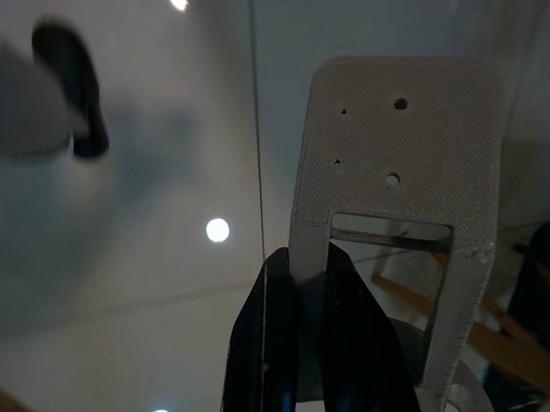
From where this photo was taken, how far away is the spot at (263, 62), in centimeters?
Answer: 58.8 centimeters
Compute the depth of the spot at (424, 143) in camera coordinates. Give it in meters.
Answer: 0.085 meters
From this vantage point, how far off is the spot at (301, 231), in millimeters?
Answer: 86 millimeters
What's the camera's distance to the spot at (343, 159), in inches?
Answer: 3.5 inches
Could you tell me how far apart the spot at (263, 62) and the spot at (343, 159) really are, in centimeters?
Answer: 54.9 centimeters
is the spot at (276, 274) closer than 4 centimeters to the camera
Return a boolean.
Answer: false
